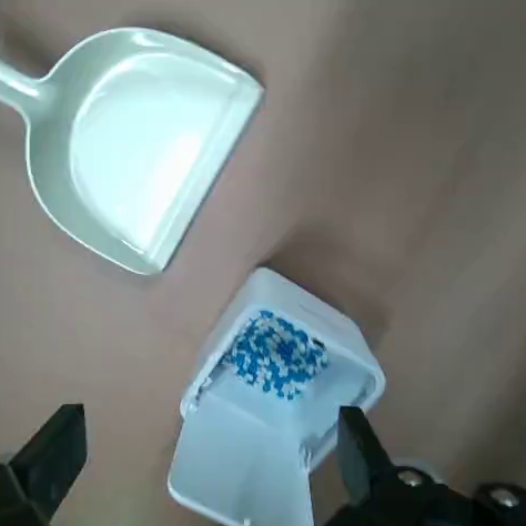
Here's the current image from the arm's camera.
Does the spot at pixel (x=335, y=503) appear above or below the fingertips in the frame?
below

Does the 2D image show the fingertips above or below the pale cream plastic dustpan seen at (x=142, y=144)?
below

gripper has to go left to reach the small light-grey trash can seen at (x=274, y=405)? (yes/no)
no

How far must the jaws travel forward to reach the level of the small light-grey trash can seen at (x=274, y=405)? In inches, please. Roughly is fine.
13 in

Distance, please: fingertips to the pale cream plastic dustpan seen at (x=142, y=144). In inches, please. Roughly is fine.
14 in

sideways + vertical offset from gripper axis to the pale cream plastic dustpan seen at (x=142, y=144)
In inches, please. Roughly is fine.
4 in to the left / 6 in up

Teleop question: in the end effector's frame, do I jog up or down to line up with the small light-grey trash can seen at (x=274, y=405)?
down

